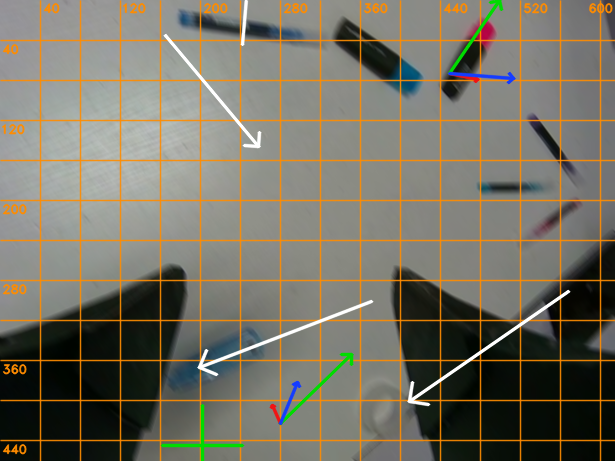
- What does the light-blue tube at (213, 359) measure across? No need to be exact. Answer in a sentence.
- A gripper closing on the light-blue tube at (213, 359) needs an opening of about 1 inch.
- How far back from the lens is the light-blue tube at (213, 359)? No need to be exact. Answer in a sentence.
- As far as I can tell, the light-blue tube at (213, 359) is 13 inches from the camera.
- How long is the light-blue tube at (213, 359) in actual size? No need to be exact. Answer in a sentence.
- Lengthwise, the light-blue tube at (213, 359) comes in at around 3 inches.
